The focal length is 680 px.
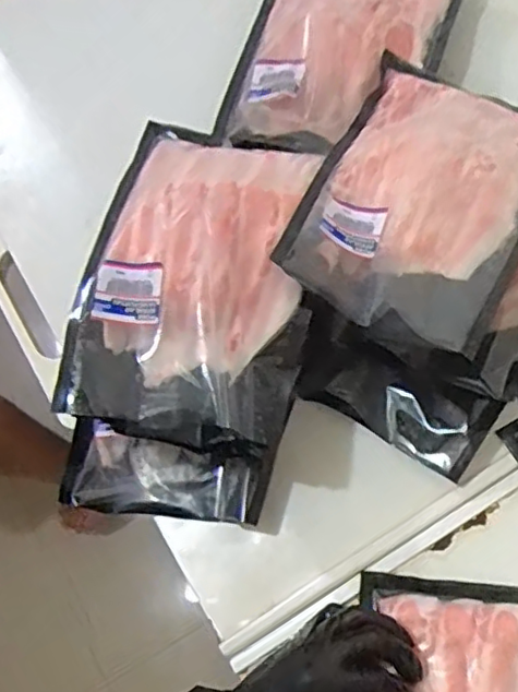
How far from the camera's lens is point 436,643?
0.479 metres

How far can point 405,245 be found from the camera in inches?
21.30

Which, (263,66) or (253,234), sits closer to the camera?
(253,234)

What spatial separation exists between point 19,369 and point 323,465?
4.948 feet

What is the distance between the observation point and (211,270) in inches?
21.06

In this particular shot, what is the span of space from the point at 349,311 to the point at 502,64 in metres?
0.357

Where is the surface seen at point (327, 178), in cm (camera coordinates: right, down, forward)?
(5.9, -13.9, 58.8)

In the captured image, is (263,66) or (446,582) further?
(263,66)

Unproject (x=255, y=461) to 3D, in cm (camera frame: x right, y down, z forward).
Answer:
(-0.2, 9.3, 54.2)

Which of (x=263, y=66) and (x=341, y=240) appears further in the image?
(x=263, y=66)

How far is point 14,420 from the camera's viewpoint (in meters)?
1.262

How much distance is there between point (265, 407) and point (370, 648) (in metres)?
0.183

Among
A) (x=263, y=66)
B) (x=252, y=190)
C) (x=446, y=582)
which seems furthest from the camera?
(x=263, y=66)

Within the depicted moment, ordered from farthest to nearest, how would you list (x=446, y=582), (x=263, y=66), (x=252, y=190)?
(x=263, y=66)
(x=252, y=190)
(x=446, y=582)

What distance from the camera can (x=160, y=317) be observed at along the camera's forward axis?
53.5 cm

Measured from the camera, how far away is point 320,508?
0.550m

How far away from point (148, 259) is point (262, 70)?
24.8 cm

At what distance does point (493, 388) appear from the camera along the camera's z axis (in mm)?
498

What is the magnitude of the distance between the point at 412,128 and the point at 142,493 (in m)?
0.387

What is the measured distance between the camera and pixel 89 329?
537mm

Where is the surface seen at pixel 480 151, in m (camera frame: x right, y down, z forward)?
(0.184, -0.160, 0.568)

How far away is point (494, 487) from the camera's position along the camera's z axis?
0.534m

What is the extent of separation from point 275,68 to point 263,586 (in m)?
0.471
